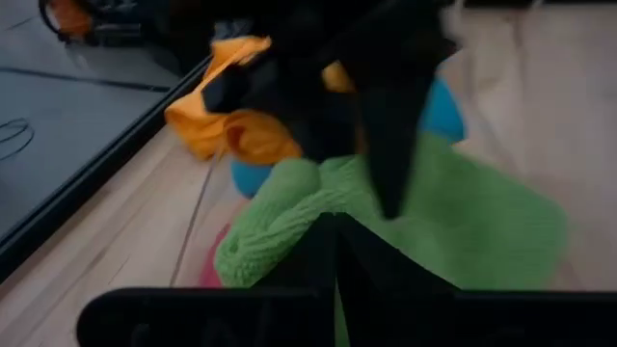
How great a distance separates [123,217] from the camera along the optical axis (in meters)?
0.29

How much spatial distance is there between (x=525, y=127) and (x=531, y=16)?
25.8 cm

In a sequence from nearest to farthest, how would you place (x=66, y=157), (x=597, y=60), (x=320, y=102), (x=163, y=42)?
1. (x=320, y=102)
2. (x=597, y=60)
3. (x=66, y=157)
4. (x=163, y=42)

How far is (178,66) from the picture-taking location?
2.31 metres

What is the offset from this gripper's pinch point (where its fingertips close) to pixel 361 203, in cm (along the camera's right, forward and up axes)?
(1.0, 1.8, 0.8)

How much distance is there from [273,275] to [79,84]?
125.88 inches

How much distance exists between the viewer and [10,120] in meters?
2.28

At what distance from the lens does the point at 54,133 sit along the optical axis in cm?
208.6

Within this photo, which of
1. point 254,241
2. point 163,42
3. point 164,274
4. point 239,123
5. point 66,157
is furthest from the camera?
point 163,42

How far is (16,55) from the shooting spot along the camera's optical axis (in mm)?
3124

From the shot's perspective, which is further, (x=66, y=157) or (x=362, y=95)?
(x=66, y=157)

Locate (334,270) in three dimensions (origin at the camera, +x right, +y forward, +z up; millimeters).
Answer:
(5, 67, -20)

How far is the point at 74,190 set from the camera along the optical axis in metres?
0.31

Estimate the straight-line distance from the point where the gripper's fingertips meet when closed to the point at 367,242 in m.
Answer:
0.03

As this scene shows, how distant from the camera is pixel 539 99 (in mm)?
320

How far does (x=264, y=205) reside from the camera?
0.386 feet

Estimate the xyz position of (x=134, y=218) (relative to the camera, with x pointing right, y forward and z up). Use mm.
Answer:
(-166, 292, -39)

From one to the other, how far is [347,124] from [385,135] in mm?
38

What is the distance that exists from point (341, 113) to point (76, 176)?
0.997 ft

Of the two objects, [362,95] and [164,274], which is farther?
[164,274]

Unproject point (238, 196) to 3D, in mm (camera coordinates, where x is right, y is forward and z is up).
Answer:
(-67, 291, -18)

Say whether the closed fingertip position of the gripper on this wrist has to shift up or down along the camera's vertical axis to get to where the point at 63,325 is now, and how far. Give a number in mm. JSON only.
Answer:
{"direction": "down", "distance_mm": 91}

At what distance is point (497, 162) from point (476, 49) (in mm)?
208

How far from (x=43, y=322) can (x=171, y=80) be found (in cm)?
242.9

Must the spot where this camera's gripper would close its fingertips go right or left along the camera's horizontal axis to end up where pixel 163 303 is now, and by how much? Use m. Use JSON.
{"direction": "left", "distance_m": 0.027}

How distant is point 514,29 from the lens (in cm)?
42.6

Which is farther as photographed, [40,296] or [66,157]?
[66,157]
